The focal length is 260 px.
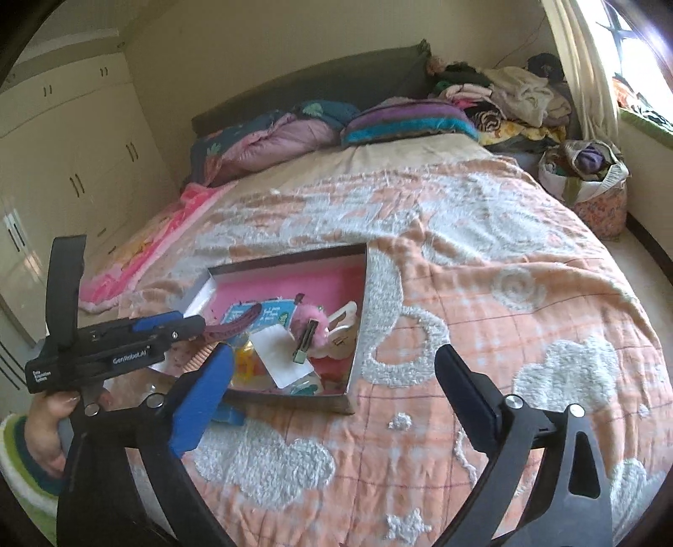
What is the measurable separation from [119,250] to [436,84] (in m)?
2.19

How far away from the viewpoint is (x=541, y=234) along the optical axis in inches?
11.94

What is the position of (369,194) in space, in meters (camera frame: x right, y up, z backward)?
(0.085, 0.196, -0.592)

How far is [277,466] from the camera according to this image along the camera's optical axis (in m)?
0.19

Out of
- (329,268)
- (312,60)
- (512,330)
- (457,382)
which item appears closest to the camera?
(457,382)

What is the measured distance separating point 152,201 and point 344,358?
9.534 ft

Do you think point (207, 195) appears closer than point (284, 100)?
Yes

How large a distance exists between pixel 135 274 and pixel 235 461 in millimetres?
737

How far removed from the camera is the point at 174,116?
1922mm

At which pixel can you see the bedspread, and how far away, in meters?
(505, 294), 0.257 meters

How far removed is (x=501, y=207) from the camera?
397mm

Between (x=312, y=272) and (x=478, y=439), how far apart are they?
1.137 feet

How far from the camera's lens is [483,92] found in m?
1.04

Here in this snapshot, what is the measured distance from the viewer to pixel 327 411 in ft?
0.71

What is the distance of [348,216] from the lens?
0.53 meters

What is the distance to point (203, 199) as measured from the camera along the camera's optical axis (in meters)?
1.04

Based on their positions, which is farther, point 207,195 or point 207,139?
point 207,139

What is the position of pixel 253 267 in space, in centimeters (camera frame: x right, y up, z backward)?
(-13.7, 1.5, -42.2)
